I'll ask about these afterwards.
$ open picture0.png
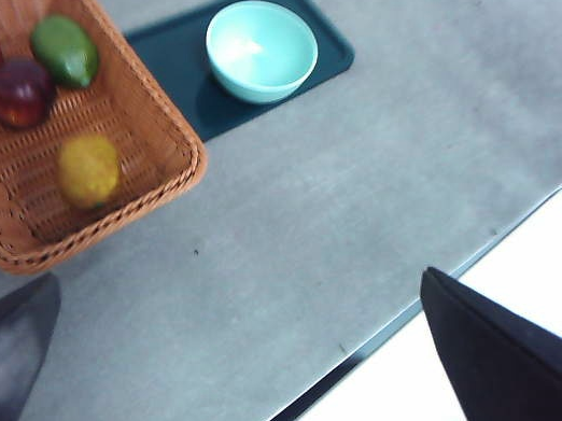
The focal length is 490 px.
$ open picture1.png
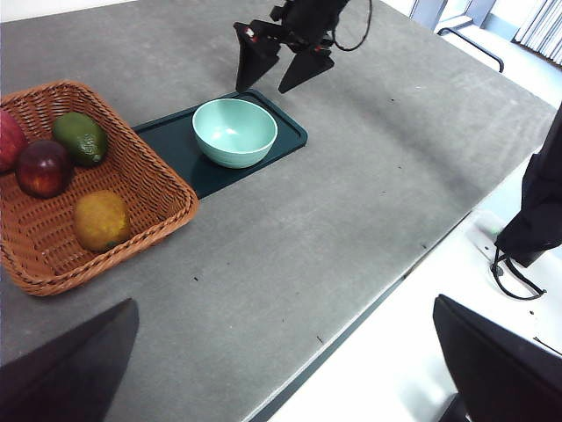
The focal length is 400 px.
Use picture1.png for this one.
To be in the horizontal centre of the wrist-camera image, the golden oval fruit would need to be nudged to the right.
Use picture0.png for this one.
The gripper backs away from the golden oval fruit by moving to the right.
